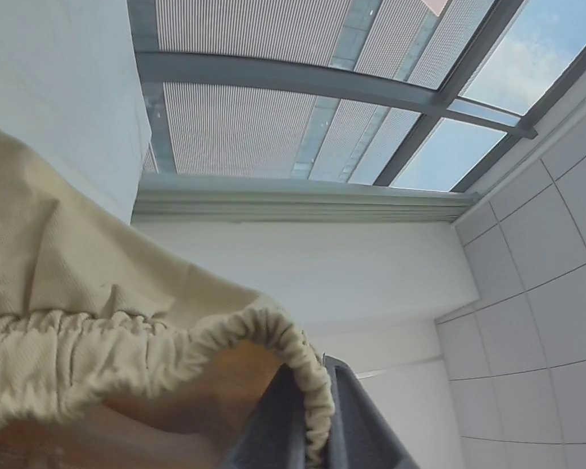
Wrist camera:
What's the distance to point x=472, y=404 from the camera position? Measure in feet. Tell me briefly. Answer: 7.6 ft or so.
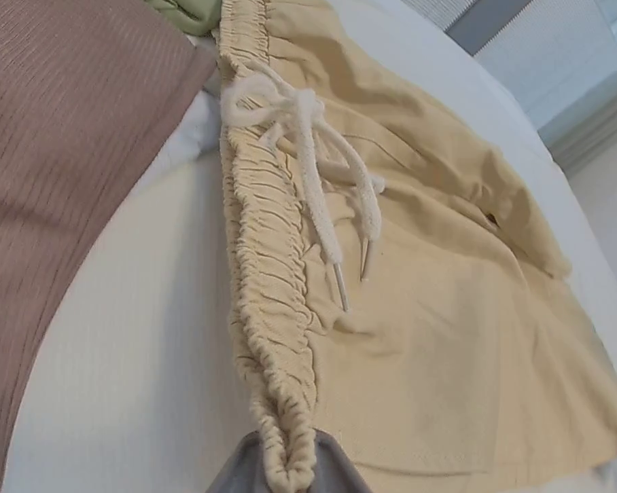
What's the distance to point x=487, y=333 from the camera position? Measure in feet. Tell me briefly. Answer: 0.7 ft or so.
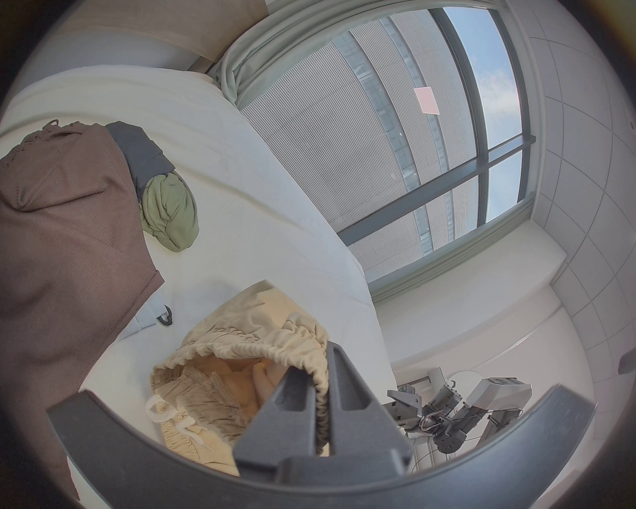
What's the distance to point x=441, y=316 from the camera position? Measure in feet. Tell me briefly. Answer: 5.3 ft or so.
